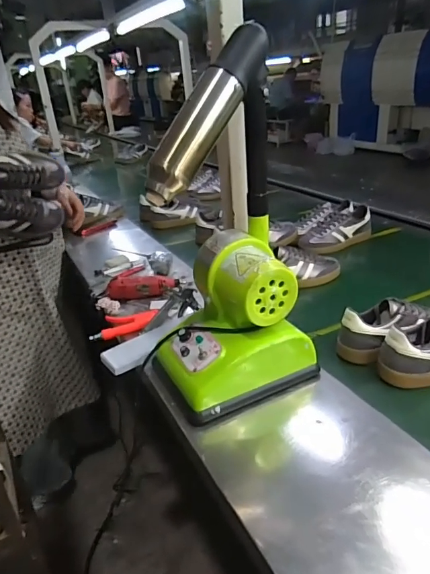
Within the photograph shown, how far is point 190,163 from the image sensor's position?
555 millimetres

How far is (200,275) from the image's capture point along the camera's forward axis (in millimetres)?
703

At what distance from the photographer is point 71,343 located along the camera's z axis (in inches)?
49.30

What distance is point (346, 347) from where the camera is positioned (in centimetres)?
77.6

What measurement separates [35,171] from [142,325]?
0.47 m

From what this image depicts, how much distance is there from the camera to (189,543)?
118.5 centimetres

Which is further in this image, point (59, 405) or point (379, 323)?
point (59, 405)

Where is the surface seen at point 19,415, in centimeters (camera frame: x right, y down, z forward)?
(-51.1, 33.6, 110.1)

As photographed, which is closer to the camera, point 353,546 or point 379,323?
point 353,546

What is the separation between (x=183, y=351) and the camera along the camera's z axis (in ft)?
2.22

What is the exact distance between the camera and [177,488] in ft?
4.21

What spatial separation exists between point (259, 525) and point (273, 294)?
303 millimetres

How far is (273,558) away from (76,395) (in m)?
0.93

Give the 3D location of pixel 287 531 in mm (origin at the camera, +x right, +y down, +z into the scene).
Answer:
(82, 276, 476)

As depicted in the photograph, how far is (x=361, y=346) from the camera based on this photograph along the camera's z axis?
2.477 feet

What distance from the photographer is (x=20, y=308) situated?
1112mm

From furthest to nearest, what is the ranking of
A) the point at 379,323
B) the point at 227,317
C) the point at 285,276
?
the point at 379,323, the point at 227,317, the point at 285,276

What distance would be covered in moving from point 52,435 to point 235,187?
97.5 centimetres

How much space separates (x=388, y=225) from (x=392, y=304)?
73.2cm

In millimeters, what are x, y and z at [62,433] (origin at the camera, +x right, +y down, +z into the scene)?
(-472, 454, 1302)

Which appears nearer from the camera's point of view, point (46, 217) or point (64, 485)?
point (46, 217)

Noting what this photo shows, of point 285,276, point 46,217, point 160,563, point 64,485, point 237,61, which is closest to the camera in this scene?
point 237,61

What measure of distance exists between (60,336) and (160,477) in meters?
0.55
